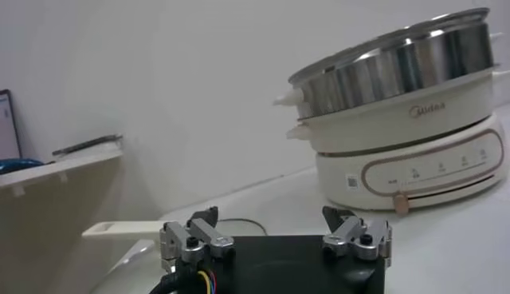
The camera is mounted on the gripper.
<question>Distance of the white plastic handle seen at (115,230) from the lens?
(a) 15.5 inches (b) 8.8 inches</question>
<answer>(a) 15.5 inches</answer>
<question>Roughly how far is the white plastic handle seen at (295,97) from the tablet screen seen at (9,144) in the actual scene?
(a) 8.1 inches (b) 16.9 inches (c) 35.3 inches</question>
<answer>(c) 35.3 inches</answer>
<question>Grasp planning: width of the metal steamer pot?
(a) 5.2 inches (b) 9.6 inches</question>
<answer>(a) 5.2 inches</answer>
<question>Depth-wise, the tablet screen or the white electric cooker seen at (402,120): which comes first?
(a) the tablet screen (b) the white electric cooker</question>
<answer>(b) the white electric cooker</answer>
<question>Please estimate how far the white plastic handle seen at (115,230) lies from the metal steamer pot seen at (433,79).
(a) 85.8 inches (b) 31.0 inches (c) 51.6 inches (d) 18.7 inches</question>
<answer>(d) 18.7 inches</answer>
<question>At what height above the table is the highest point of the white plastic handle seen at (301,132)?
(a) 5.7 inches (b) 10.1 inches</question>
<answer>(a) 5.7 inches</answer>
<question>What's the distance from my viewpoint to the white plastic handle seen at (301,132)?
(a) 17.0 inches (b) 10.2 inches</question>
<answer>(a) 17.0 inches</answer>
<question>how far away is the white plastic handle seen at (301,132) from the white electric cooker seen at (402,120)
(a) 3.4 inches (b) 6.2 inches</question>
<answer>(b) 6.2 inches</answer>
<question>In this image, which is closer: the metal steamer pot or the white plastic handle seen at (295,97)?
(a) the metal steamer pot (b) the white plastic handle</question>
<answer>(a) the metal steamer pot</answer>
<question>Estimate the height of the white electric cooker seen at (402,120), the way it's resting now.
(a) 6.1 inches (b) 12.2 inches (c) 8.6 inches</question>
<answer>(c) 8.6 inches</answer>
